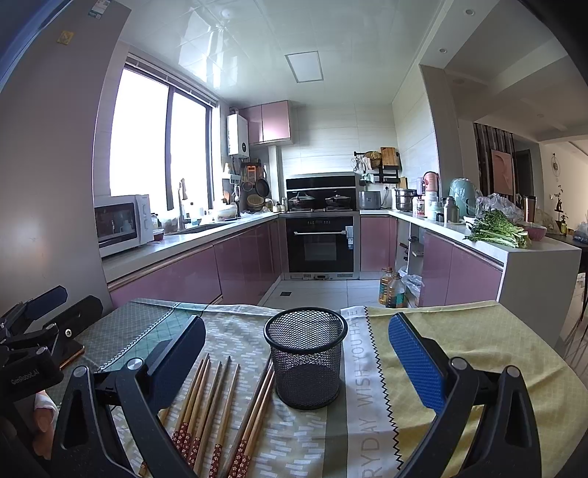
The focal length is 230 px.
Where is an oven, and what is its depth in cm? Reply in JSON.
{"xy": [323, 241], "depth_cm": 252.0}
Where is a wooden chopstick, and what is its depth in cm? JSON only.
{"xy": [227, 404], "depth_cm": 22.1}
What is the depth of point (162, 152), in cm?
153.7
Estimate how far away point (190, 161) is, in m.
1.97
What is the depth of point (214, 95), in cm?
198.9
